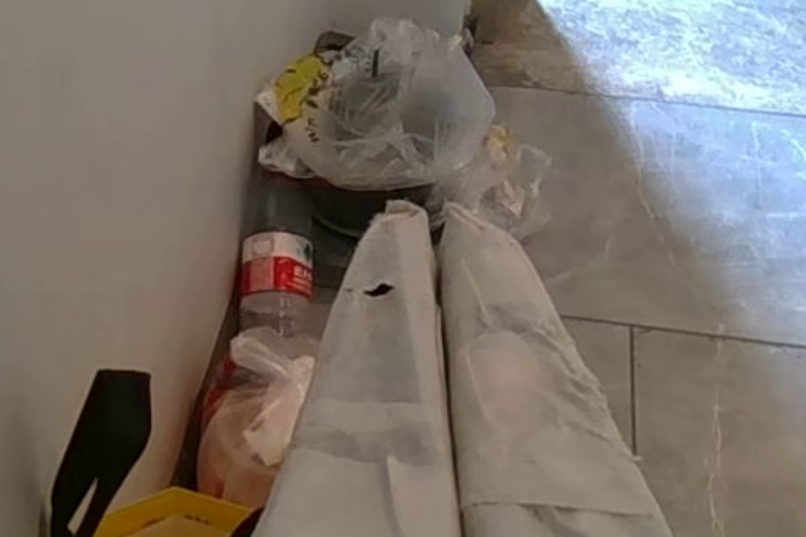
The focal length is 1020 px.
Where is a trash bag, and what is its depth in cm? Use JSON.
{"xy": [378, 107], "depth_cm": 93.2}
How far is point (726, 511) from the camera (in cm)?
85.9
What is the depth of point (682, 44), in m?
1.331
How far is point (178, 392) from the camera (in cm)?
80.4
